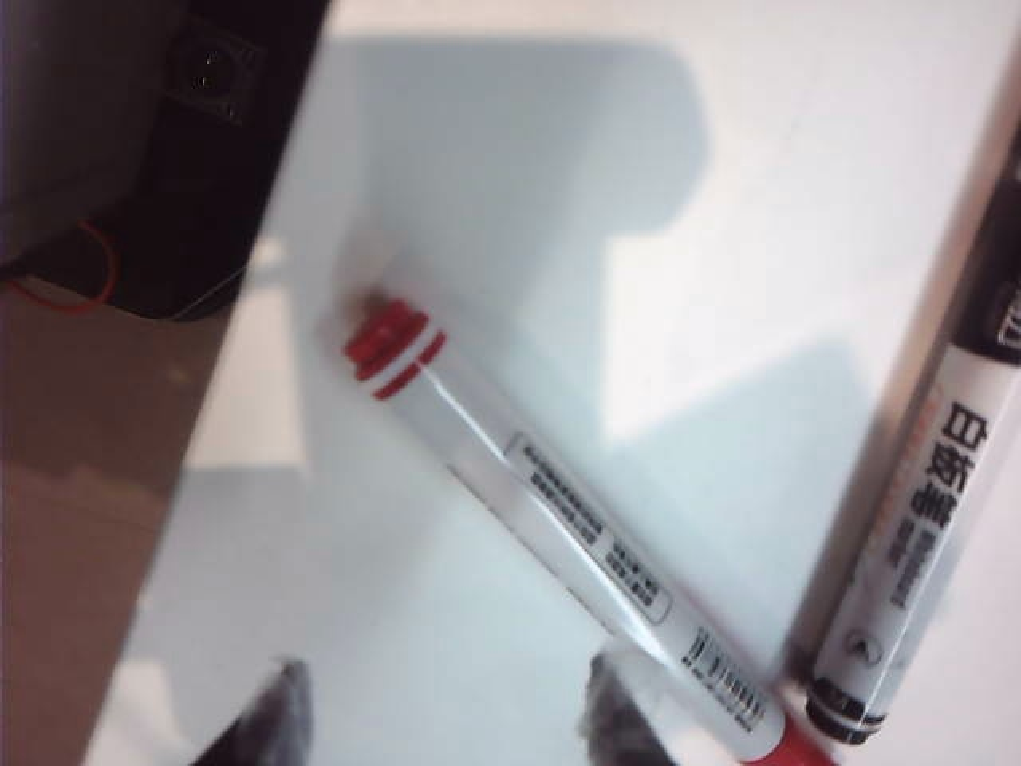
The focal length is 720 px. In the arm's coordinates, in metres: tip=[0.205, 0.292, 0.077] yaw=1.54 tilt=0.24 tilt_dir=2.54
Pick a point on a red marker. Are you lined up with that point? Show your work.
Red marker: at (543, 511)
Going straight down, the gripper lands at: (445, 486)
Offset right in the picture ≈ 0.017 m
Offset up in the picture ≈ 0.004 m
Picture right, in the arm's axes = (cos(yaw), sin(yaw)) = (cos(1.54), sin(1.54)) = (0.031, 1.000)
Picture up, in the arm's axes = (-sin(yaw), cos(yaw)) = (-1.000, 0.031)
Move = offset right × picture right + offset up × picture up = 0.017 × (0.031, 1.000) + 0.004 × (-1.000, 0.031) = (-0.003, 0.017) m
Goal = tip + move = (0.205, 0.292) + (-0.003, 0.017) = (0.202, 0.309) m
Length of the move = √((-0.003)² + 0.017²) = 0.017 m
Lined up (within 0.02 m)? 0.017 < 0.02, so yes
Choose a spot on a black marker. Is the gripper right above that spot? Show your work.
Black marker: at (926, 529)
Going straight down, the gripper lands at: (445, 486)
Offset right in the picture ≈ 0.087 m
Offset up in the picture ≈ -0.002 m
Picture right, in the arm's axes = (cos(yaw), sin(yaw)) = (cos(1.54), sin(1.54)) = (0.031, 1.000)
Picture up, in the arm's axes = (-sin(yaw), cos(yaw)) = (-1.000, 0.031)
Move = offset right × picture right + offset up × picture up = 0.087 × (0.031, 1.000) + (-0.002) × (-1.000, 0.031) = (0.005, 0.087) m
Goal = tip + move = (0.205, 0.292) + (0.005, 0.087) = (0.210, 0.379) m
Length of the move = √(0.005² + 0.087²) = 0.087 m
Lined up (within 0.02 m)? 0.087 ≥ 0.02, so no
